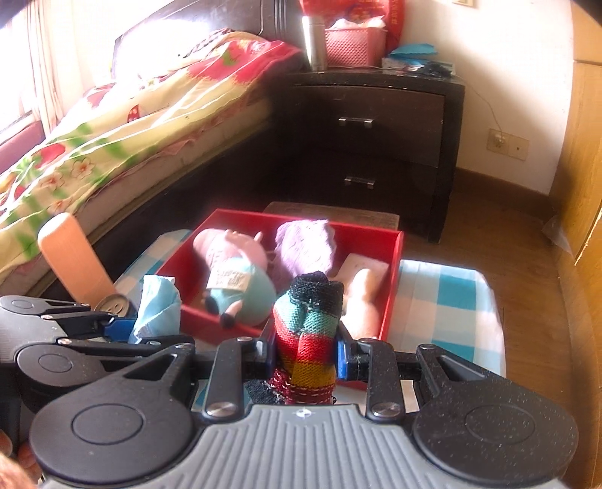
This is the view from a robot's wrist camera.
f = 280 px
(1) Which one's nearer, the pink pig toy at pixel [233, 271] or the flowered cover at pixel [113, 151]?
Solution: The pink pig toy
(2) How much distance separates the camera from the point at [400, 463] (millimeters)? A rough figure will do. Write numbers in words.
Solution: Forty millimetres
(3) Could you estimate how much farther the dark nightstand at pixel [376, 124] is from the camera than the box at pixel [391, 286] (millimeters)? A rough figure will do. Write numbers in words.
Solution: Three hundred sixty-six millimetres
(4) Checking: how far is the orange cylinder at pixel [72, 260] from my camera right now (millimeters)? A rough figure will do. Write numbers in words.
Solution: Two hundred thirty-five millimetres
(5) How much extra distance from the camera does the point at [438, 116] have compared with the point at [275, 219] (millimeters)? A rough figure will do. Write numbers in words.
Solution: One hundred fifty-four millimetres
